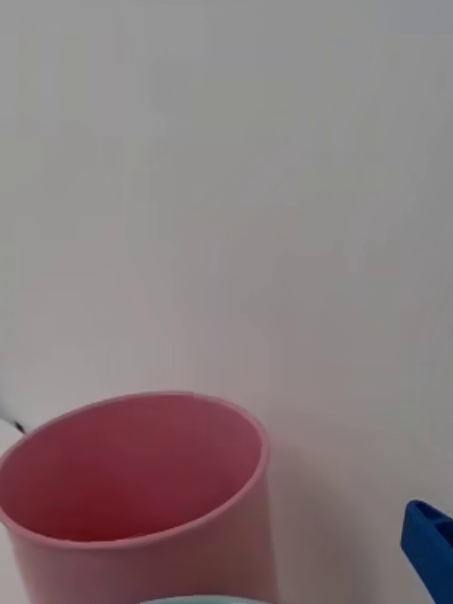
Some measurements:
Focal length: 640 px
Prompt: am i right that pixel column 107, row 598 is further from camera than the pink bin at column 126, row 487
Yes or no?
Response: no

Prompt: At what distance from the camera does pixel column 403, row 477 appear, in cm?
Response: 38.3 centimetres

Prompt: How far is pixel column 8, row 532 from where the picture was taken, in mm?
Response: 319 millimetres

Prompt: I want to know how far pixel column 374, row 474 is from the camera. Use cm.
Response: 40.0 centimetres

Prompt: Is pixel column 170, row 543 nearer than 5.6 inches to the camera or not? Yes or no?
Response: no

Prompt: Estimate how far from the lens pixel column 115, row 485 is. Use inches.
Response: 17.7 inches

